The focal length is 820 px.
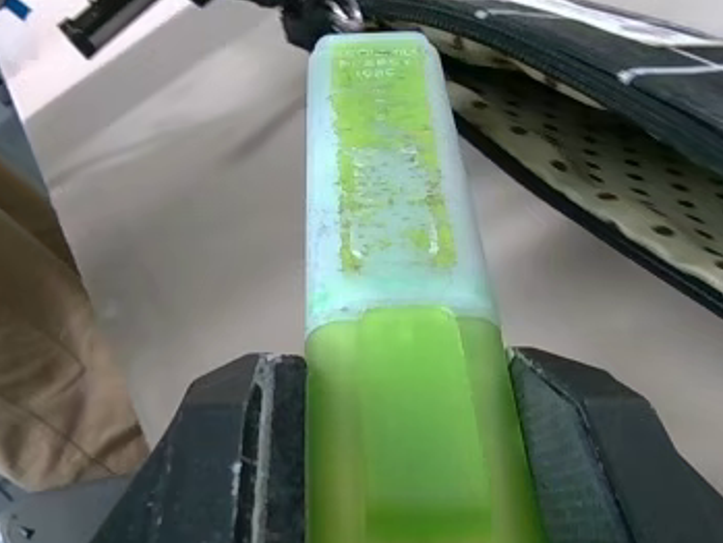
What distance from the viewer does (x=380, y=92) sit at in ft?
0.419

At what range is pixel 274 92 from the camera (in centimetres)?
36.2

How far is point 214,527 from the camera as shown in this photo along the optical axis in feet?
0.205

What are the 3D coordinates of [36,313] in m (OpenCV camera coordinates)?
(-0.343, 0.045, 0.844)

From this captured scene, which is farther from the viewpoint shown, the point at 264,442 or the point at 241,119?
the point at 241,119

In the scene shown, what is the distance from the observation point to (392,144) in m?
0.119

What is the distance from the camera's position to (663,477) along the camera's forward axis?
0.069 meters

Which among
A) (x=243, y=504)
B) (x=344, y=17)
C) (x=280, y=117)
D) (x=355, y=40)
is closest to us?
(x=243, y=504)

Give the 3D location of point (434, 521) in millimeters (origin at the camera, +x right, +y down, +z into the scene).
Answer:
(7, 23, 76)

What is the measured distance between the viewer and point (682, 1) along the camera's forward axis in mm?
279

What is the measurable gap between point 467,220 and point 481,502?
0.043m

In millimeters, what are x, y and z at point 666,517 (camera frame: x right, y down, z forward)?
(24, 19, 65)

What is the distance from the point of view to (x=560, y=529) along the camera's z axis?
0.076m

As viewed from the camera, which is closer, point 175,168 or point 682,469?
point 682,469

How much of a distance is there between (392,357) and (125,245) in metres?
0.275

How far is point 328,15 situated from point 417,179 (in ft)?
0.304

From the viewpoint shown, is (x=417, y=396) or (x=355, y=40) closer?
(x=417, y=396)

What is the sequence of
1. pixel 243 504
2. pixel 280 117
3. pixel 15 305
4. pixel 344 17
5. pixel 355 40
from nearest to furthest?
1. pixel 243 504
2. pixel 355 40
3. pixel 344 17
4. pixel 280 117
5. pixel 15 305

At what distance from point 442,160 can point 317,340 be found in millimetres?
36

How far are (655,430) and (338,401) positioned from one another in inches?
1.21

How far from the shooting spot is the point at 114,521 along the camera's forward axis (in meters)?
0.066

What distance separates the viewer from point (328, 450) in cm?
8.2

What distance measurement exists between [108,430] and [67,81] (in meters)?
0.553
